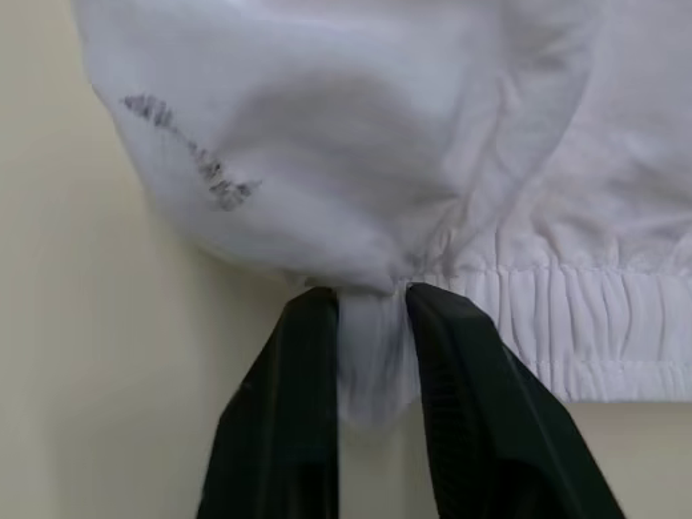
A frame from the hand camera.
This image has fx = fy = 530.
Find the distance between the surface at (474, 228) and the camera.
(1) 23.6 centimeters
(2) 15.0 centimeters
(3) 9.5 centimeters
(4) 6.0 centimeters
3

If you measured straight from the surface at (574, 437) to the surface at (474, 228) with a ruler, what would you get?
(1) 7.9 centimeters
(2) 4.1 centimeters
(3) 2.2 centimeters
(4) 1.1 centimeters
2

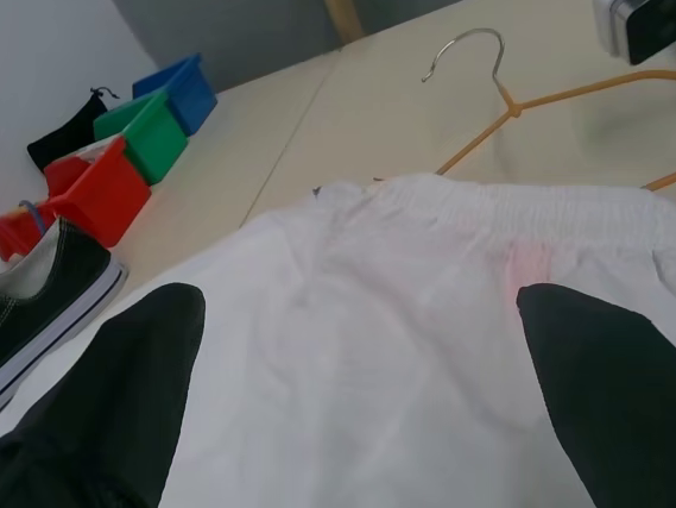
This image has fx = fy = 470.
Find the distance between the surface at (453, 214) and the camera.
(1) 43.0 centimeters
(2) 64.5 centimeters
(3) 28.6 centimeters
3

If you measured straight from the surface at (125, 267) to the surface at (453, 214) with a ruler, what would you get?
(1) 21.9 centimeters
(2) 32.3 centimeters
2

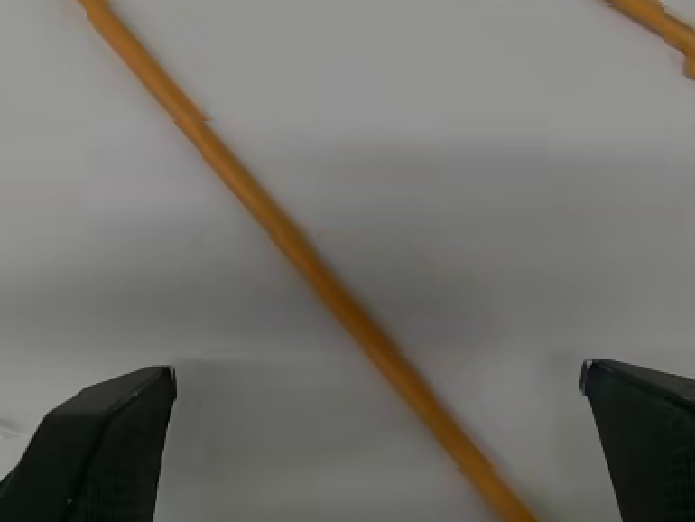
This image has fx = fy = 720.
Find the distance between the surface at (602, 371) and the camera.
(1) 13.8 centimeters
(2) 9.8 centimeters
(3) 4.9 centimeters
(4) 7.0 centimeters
2

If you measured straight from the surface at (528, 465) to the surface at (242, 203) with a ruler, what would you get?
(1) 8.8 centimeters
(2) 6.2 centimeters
2

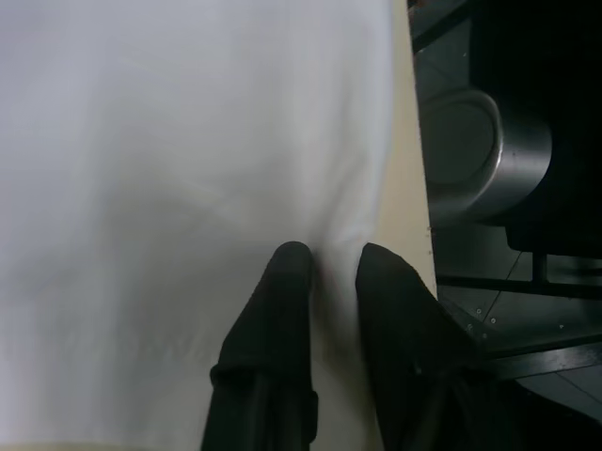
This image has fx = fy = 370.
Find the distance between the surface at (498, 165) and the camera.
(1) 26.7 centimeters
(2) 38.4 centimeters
1

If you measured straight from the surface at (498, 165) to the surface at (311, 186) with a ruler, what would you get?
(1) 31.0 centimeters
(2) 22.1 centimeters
2

